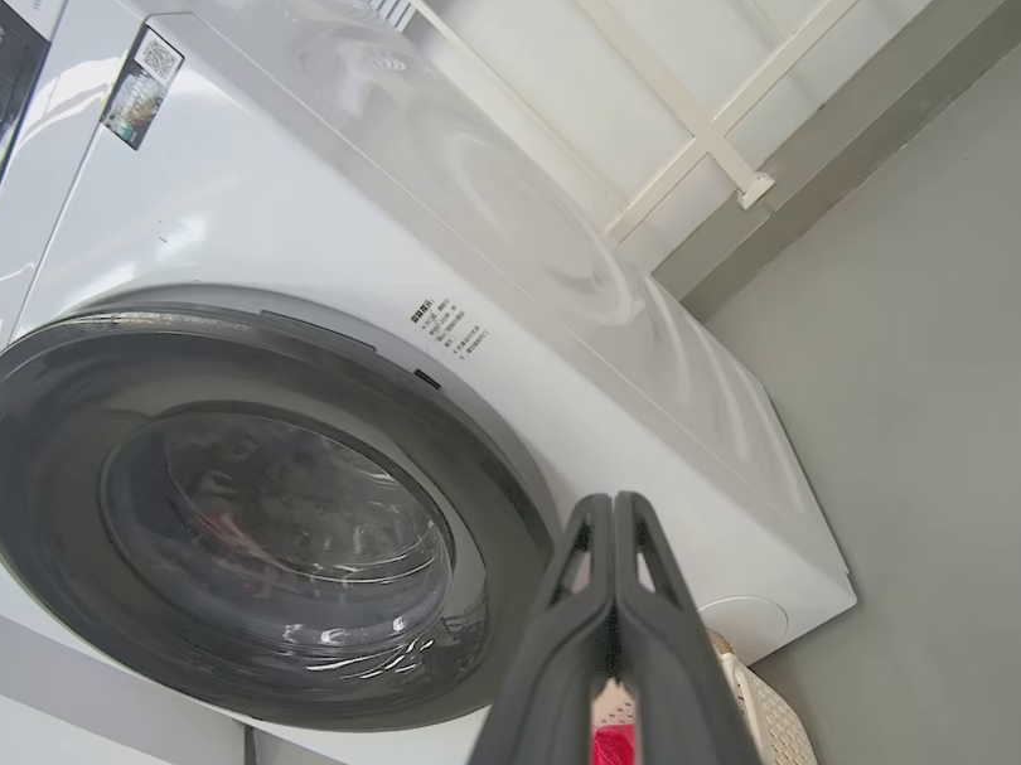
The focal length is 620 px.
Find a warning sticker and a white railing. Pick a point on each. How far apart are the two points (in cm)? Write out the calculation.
Warning sticker: at (451, 328), depth: about 40.7 cm
White railing: at (710, 126), depth: about 110.9 cm
Offset in the image plane: about 55.1 cm
Depth offset = 110.9 - 40.7 = 70.2 cm
Straight-line distance = sqrt(offset in the image plane^2 + depth offset^2) = sqrt(55.1^2 + 70.2^2) = 89.2 cm
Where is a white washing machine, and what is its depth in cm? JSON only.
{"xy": [250, 363], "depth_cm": 38.3}
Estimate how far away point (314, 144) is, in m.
0.357
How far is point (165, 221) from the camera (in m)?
0.358
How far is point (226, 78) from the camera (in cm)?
32.6
